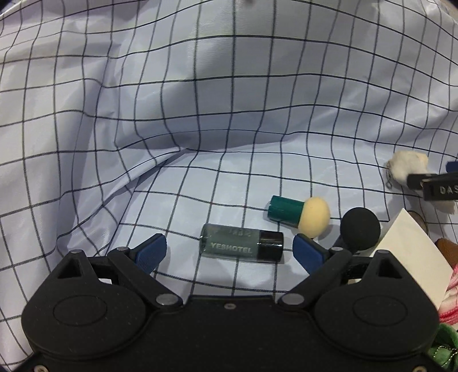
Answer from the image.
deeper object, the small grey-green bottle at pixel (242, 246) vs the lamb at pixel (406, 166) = The lamb
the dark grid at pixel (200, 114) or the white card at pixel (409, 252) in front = The white card
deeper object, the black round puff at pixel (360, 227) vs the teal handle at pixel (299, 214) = The teal handle
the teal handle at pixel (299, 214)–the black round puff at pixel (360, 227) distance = 5.7 centimeters
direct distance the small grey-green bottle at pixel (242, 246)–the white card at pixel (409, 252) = 14.3 centimeters
